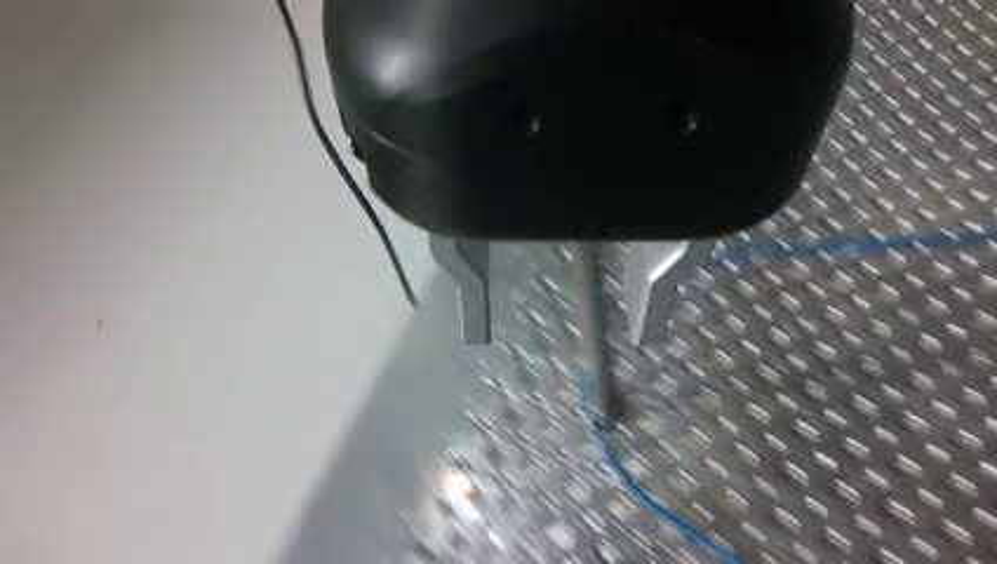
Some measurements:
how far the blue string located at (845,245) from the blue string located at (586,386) 15 cm
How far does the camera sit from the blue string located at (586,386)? 33 cm
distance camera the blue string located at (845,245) 35 cm
